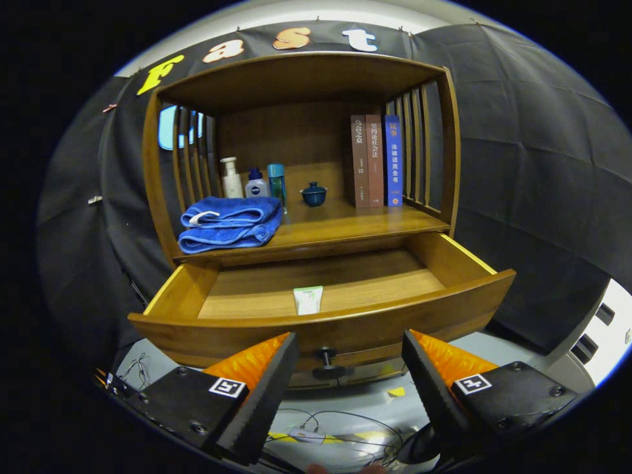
**Question:** Say the depth of the countertop at (352, 227).
(A) 397mm (B) 581mm (C) 272mm
**Answer:** A

**Question:** Report the depth value at the folded blue towel at (230, 224).
(A) 237mm (B) 161mm (C) 349mm
**Answer:** C

**Question:** The folded blue towel at (230, 224) to the small blue lidded pot at (314, 194), how far?
(A) 260mm (B) 133mm
**Answer:** A

**Question:** what depth is the small blue lidded pot at (314, 194) at
(A) 1794mm (B) 988mm (C) 544mm (D) 300mm
**Answer:** C

**Question:** Of the two, the point at (372, 158) and the point at (300, 175), which is closest to the camera?
(A) the point at (300, 175) (B) the point at (372, 158)
**Answer:** B

